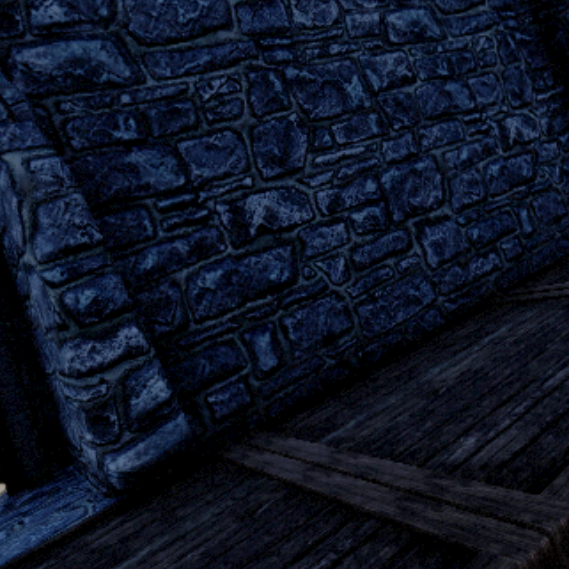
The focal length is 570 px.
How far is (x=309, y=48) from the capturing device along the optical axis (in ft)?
17.0

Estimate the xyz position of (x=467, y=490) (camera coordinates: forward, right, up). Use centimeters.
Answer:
(244, 78, -85)

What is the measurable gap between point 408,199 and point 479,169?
1142 mm

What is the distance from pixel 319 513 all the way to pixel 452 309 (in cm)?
323

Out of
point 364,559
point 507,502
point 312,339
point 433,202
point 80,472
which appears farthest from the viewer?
point 433,202

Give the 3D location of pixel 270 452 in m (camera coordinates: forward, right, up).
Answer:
(3.92, -0.05, -1.05)

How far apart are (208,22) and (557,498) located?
4.38 m

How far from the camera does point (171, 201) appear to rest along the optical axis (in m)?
4.52

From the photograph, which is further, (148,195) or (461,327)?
(461,327)

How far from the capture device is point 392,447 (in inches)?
129

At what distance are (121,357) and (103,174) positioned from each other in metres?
1.31

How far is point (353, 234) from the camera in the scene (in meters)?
5.20

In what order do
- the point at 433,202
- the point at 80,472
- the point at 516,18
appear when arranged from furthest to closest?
1. the point at 516,18
2. the point at 433,202
3. the point at 80,472

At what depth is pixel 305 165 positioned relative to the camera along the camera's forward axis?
16.6 ft

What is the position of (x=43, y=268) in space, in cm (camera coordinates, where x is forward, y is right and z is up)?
(396, -148, 14)

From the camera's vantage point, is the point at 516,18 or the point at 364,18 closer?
the point at 364,18

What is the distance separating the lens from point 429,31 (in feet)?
19.3

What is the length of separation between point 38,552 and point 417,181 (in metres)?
4.12

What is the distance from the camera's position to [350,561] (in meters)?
2.40

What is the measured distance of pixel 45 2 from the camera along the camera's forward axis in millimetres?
4256

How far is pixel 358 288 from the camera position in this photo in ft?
17.0

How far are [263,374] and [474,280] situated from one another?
250cm

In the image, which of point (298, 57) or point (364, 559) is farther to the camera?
point (298, 57)
